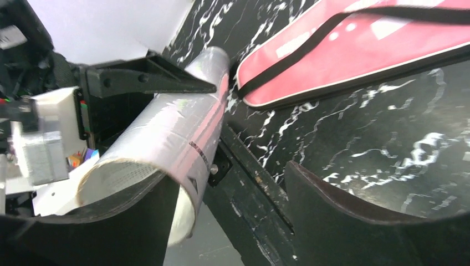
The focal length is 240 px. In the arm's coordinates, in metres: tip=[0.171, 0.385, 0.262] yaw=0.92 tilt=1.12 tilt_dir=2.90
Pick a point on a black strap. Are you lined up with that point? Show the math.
Black strap: pixel (454, 16)
Where the gripper would land if lowered vertically: (343, 165)
Offset right in the picture ≈ 0.128 m
Offset up in the picture ≈ 0.163 m
Picture right, in the arm's axes = (cos(yaw), sin(yaw)) = (cos(0.92), sin(0.92)) = (0.606, 0.796)
Picture up, in the arm's axes = (-sin(yaw), cos(yaw)) = (-0.796, 0.606)
Move = offset right × picture right + offset up × picture up = 0.128 × (0.606, 0.796) + 0.163 × (-0.796, 0.606) = (-0.052, 0.201) m
Target = tip + move = (0.171, 0.385) + (-0.052, 0.201) = (0.119, 0.586) m
Distance to move = √((-0.052)² + 0.201²) = 0.208 m
Lined up (within 0.02 m)? 0.208 ≥ 0.02, so no
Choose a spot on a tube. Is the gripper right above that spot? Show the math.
Tube: pixel (167, 143)
Where the gripper would land if lowered vertically: (343, 165)
Offset right in the picture ≈ -0.025 m
Offset up in the picture ≈ 0.014 m
Picture right, in the arm's axes = (cos(yaw), sin(yaw)) = (cos(0.92), sin(0.92)) = (0.606, 0.796)
Picture up, in the arm's axes = (-sin(yaw), cos(yaw)) = (-0.796, 0.606)
Move = offset right × picture right + offset up × picture up = -0.025 × (0.606, 0.796) + 0.014 × (-0.796, 0.606) = (-0.026, -0.011) m
Target = tip + move = (0.171, 0.385) + (-0.026, -0.011) = (0.145, 0.374) m
Distance to move = √((-0.026)² + (-0.011)²) = 0.028 m
Lined up (within 0.02 m)? 0.028 ≥ 0.02, so no
